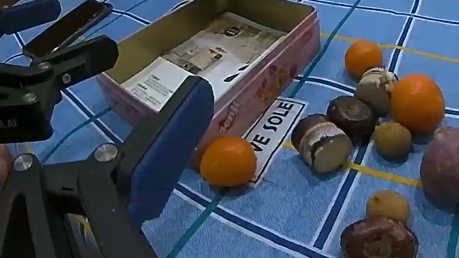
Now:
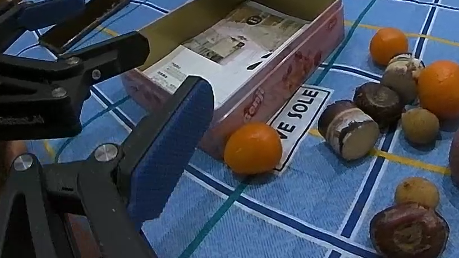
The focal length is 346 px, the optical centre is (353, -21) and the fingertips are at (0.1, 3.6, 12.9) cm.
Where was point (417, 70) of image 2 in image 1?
[390, 83]
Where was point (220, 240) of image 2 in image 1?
[197, 250]
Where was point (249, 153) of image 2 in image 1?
[224, 166]
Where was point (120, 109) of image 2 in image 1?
[102, 120]
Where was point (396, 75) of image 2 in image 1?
[369, 89]
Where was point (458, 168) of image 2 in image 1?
[429, 182]
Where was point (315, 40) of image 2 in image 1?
[290, 52]
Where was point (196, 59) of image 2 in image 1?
[175, 70]
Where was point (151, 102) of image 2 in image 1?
[130, 114]
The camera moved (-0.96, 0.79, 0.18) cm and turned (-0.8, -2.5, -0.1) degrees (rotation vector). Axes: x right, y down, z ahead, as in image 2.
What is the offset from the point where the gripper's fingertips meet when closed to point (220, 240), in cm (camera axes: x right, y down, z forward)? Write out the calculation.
In image 1: (197, 250)
Lens distortion: too large to triangulate
Estimated depth: about 15.1 cm
Right of the camera: about -8.0 cm
Down from the camera: about 15.6 cm
From the fingertips = (right, down, depth) - fingertips = (-8.0, 15.6, 15.1) - (0.1, 3.6, 12.9) = (-8.1, 12.0, 2.2) cm
Between the fingers? no
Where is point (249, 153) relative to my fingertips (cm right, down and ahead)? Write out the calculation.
In image 1: (224, 166)
Lens distortion: too large to triangulate
Estimated depth: about 19.4 cm
Right of the camera: about -6.7 cm
Down from the camera: about 11.1 cm
From the fingertips = (right, down, depth) - fingertips = (-6.7, 11.1, 19.4) - (0.1, 3.6, 12.9) = (-6.8, 7.5, 6.5) cm
Between the fingers? no
